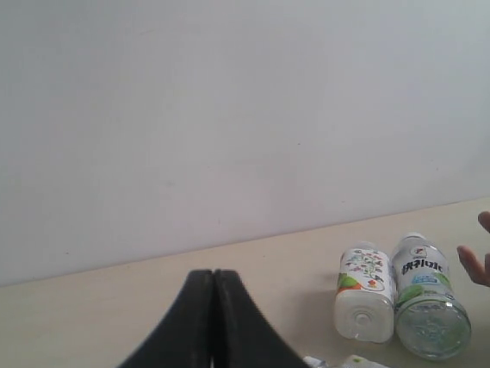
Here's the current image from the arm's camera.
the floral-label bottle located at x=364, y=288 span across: 63 millimetres
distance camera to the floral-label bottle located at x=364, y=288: 471 millimetres
